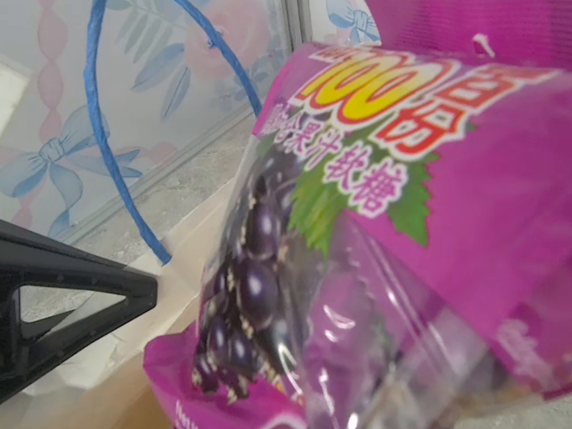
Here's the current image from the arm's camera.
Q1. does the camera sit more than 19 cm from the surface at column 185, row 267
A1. Yes

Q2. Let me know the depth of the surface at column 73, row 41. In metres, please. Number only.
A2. 0.522

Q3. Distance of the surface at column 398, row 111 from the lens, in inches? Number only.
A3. 3.9

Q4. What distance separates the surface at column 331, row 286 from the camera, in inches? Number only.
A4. 3.6

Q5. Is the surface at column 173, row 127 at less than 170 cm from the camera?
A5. Yes

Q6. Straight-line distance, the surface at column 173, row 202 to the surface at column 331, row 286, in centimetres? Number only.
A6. 54.3

